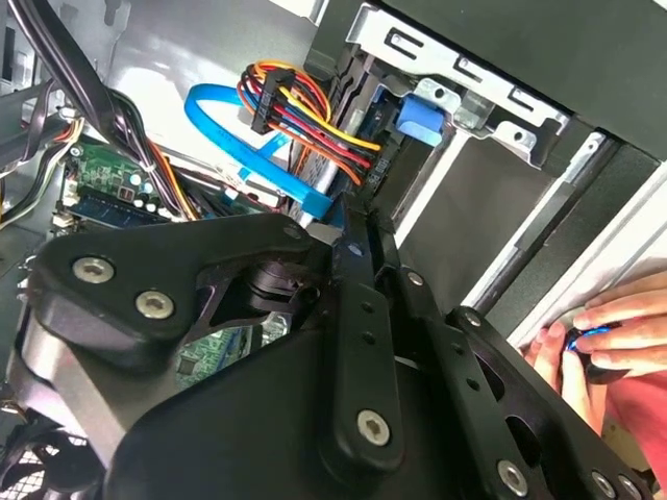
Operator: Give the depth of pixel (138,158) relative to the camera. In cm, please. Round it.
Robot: around 24 centimeters
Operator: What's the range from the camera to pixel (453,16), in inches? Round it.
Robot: around 5 inches
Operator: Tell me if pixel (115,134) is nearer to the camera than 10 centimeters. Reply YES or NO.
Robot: NO
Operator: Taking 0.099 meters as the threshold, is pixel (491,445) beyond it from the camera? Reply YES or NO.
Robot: NO
